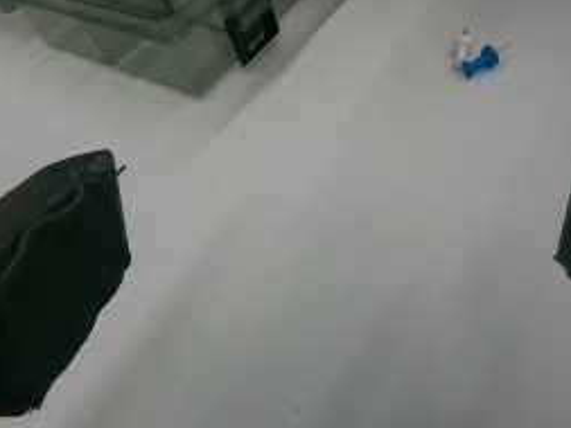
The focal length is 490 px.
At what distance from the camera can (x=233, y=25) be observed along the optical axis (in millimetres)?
210

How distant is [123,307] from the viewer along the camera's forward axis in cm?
16.9

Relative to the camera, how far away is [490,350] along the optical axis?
134 mm

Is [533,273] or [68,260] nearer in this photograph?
[68,260]

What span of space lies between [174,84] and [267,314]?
125mm

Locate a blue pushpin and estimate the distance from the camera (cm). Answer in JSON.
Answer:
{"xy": [479, 61], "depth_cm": 19.6}

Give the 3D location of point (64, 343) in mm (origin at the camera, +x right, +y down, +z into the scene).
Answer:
(-35, 20, 79)

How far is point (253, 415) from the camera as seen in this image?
0.454ft

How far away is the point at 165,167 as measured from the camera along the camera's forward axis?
0.671 ft

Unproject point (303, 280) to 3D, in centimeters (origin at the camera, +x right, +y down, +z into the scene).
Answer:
(0.6, 2.1, 16.0)

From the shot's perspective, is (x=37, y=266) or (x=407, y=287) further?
(x=407, y=287)

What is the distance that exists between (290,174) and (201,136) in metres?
0.048

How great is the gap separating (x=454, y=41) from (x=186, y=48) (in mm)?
118

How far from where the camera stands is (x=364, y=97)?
203 mm

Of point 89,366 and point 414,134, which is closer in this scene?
point 89,366

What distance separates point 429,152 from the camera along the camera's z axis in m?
0.179

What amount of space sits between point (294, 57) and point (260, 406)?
157mm

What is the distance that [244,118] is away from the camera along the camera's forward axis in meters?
0.212
